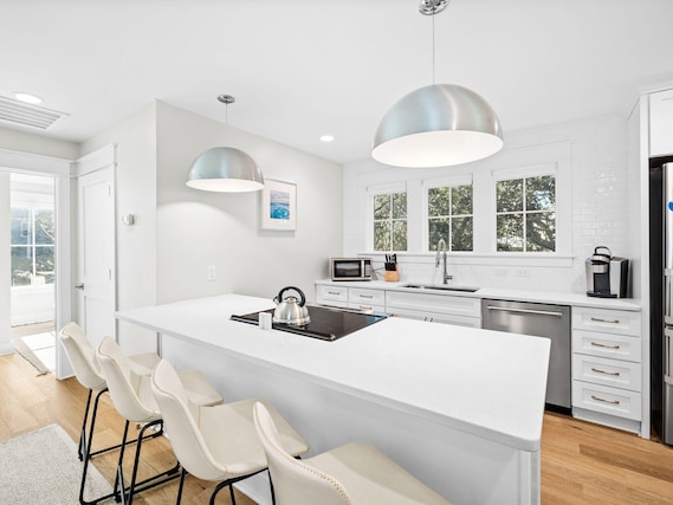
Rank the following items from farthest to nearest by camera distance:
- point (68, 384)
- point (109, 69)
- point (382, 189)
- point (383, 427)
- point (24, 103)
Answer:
point (382, 189)
point (68, 384)
point (24, 103)
point (109, 69)
point (383, 427)

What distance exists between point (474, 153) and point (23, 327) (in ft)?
23.8

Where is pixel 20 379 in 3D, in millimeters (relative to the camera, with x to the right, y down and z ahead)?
(-3186, 1277, 3412)

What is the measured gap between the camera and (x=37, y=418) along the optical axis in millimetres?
2656

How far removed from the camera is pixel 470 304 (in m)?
3.22

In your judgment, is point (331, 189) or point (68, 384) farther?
point (331, 189)

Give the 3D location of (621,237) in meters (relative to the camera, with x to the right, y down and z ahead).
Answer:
(2.40, -0.13, 3.09)

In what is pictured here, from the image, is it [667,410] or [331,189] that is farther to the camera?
[331,189]

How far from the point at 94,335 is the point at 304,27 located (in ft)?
10.8

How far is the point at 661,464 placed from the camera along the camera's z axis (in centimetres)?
228

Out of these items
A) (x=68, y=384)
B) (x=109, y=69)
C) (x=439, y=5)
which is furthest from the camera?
(x=68, y=384)

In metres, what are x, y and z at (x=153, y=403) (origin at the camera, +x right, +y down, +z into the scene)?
(-0.87, 0.72, 1.64)

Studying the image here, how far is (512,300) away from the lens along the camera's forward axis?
9.91 ft

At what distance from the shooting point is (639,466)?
2255mm

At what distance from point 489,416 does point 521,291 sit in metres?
2.74

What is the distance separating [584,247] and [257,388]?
3089 millimetres

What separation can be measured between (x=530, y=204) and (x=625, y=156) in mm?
788

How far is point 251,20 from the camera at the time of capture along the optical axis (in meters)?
1.71

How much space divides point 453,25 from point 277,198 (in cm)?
226

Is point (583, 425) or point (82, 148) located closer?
point (583, 425)

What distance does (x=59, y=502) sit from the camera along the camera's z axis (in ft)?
5.91

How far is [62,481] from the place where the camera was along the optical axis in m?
1.96

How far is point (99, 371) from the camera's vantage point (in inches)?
71.5
